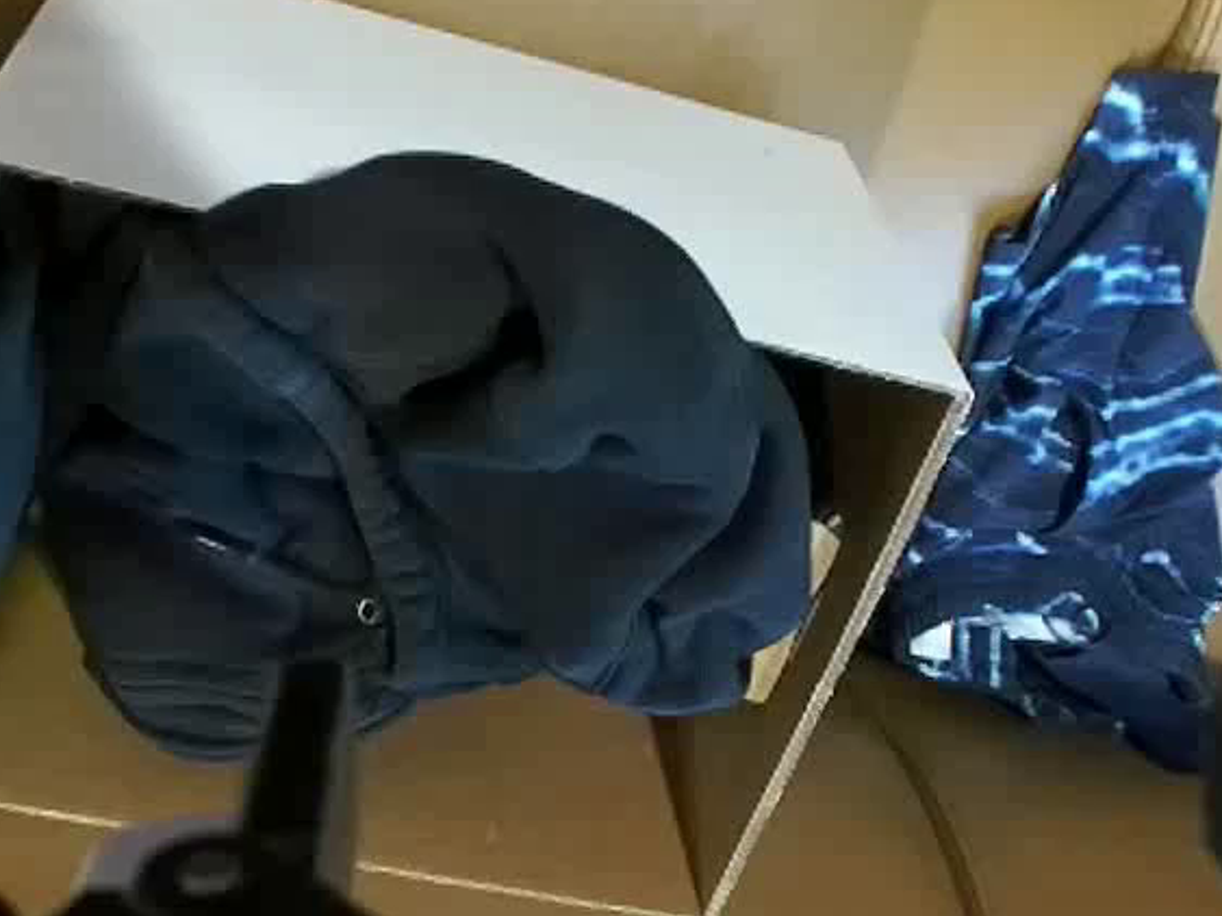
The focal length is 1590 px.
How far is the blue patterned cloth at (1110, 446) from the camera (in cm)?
101.4
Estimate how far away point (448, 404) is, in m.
0.576
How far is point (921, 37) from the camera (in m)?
0.848
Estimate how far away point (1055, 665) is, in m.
1.068
